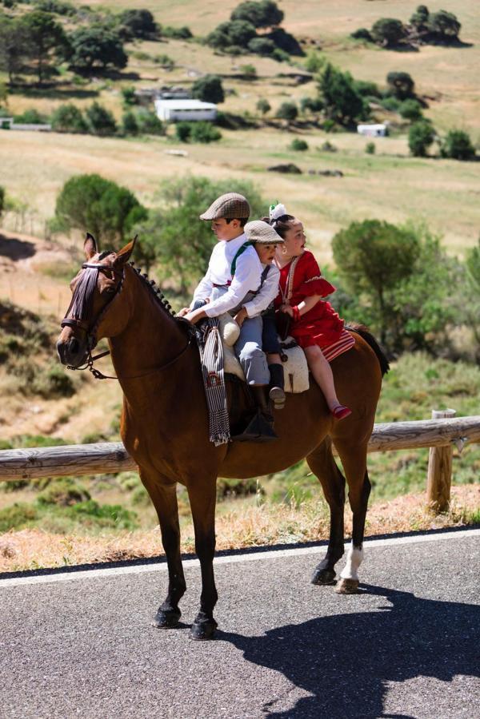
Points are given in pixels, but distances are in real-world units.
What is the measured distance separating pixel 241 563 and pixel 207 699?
7.15ft

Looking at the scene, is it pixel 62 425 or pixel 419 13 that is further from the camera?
pixel 419 13

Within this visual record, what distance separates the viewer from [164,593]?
680 cm

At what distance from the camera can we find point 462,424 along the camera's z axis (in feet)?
28.6

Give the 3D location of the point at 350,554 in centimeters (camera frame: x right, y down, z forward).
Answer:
(85, 151, 708)

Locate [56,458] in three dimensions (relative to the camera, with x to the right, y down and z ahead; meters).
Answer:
(-1.53, 0.82, 7.61)

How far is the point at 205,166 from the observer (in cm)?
7794

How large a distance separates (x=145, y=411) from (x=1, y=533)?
13.5 ft

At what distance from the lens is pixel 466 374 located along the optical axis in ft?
121

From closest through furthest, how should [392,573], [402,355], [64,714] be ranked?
1. [64,714]
2. [392,573]
3. [402,355]

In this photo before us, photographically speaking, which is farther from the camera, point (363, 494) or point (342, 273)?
point (342, 273)

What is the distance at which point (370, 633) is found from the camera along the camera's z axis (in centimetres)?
623

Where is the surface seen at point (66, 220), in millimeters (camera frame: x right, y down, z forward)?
(-9991, -8007, 52625)

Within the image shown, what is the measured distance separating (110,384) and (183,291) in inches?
547

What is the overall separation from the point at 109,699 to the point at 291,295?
307 centimetres

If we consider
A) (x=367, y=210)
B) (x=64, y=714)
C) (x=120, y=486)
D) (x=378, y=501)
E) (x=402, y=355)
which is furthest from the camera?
(x=367, y=210)

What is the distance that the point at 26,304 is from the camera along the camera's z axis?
40.3m

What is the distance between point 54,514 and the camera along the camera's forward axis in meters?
22.9

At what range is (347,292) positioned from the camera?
45.3 metres

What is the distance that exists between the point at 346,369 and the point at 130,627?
252 cm

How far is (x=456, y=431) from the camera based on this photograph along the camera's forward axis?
8.66 meters

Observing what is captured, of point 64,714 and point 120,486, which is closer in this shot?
point 64,714

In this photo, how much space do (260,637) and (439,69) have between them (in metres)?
76.4
